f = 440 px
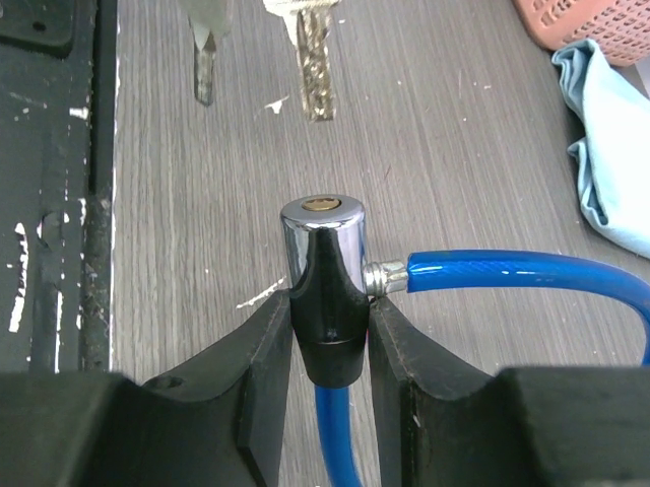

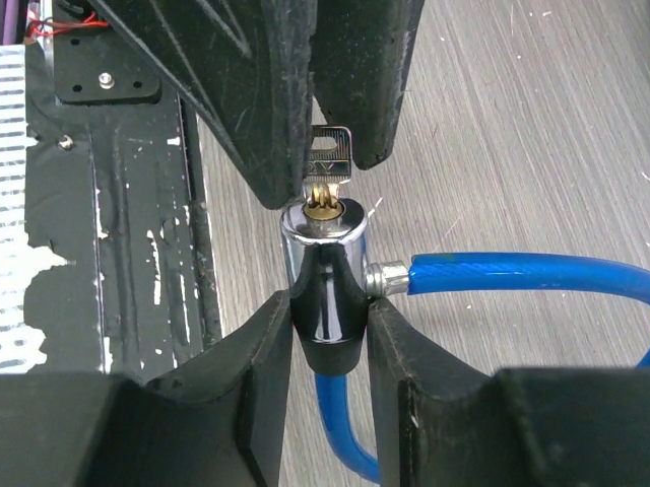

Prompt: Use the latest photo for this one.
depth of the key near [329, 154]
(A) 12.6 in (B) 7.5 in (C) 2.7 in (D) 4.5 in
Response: (D) 4.5 in

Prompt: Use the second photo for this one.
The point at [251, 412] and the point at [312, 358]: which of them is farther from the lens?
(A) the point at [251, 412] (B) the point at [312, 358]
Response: (B) the point at [312, 358]

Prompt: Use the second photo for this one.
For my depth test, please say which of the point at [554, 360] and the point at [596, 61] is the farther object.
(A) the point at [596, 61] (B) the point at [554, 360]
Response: (A) the point at [596, 61]

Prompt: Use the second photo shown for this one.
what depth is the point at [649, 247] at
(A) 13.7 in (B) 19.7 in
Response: (A) 13.7 in

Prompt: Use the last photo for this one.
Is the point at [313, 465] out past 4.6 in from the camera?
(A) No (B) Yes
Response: (B) Yes

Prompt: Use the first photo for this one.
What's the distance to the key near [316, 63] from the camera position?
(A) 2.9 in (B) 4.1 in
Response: (B) 4.1 in

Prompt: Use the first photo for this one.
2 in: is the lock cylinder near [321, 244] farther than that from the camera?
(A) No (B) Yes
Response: (B) Yes

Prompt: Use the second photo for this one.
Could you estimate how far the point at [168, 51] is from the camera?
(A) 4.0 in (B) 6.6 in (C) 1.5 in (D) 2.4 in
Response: (A) 4.0 in

